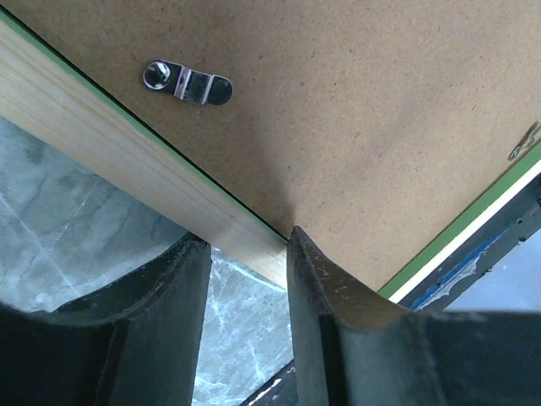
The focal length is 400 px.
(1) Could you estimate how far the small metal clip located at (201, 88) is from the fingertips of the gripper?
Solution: about 60 millimetres
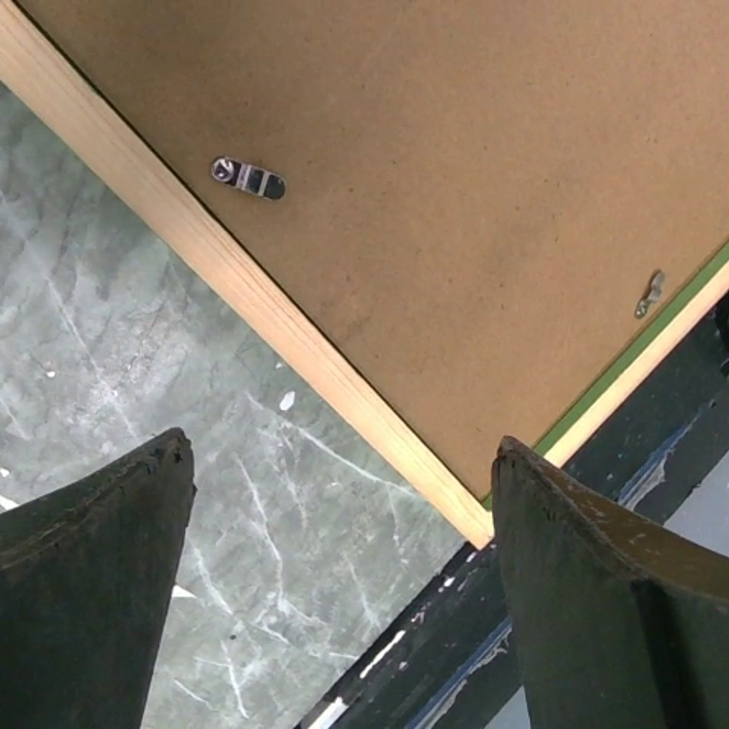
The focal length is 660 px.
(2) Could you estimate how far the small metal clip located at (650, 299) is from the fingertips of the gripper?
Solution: about 210 millimetres
